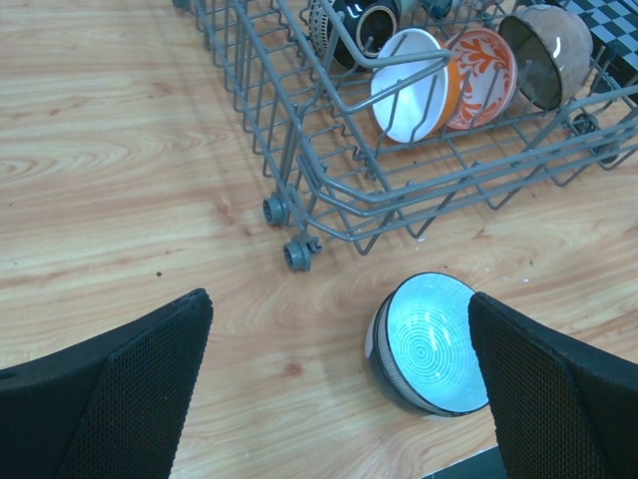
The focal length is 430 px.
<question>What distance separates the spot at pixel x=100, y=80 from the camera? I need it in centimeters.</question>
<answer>Roughly 49.3 centimeters</answer>
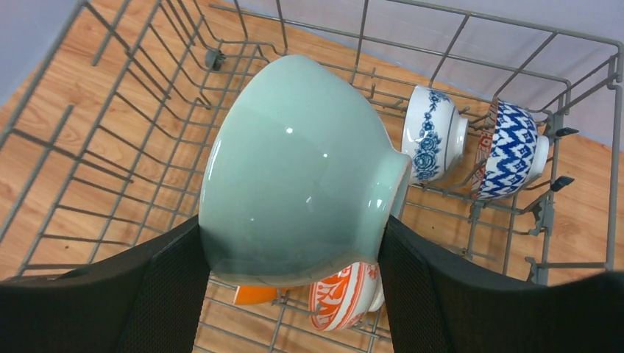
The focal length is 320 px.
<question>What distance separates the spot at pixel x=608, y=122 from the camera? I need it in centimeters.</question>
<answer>Roughly 41.3 centimeters</answer>
